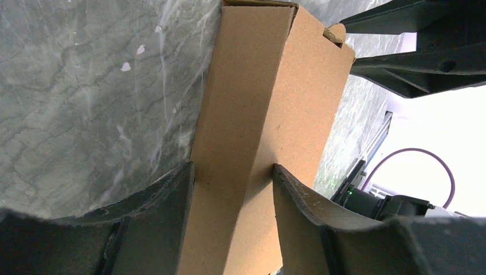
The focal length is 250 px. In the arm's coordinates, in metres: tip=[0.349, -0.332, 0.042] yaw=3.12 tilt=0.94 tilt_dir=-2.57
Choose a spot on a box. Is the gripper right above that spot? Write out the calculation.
Box: pixel (282, 58)
Going straight down, the gripper lands at: (232, 168)
Error right in the image ≈ 0.010 m
Error up in the image ≈ 0.064 m
Image right, in the arm's axes = (cos(yaw), sin(yaw)) = (cos(3.12), sin(3.12)) = (-1.000, 0.022)
Image up, in the arm's axes = (-sin(yaw), cos(yaw)) = (-0.022, -1.000)
Move = error right × image right + error up × image up = 0.010 × (-1.000, 0.022) + 0.064 × (-0.022, -1.000) = (-0.011, -0.064) m
Target = tip + move = (0.349, -0.332) + (-0.011, -0.064) = (0.338, -0.396) m
Distance to move = √((-0.011)² + (-0.064)²) = 0.065 m
Lined up (within 0.02 m)? 0.065 ≥ 0.02, so no
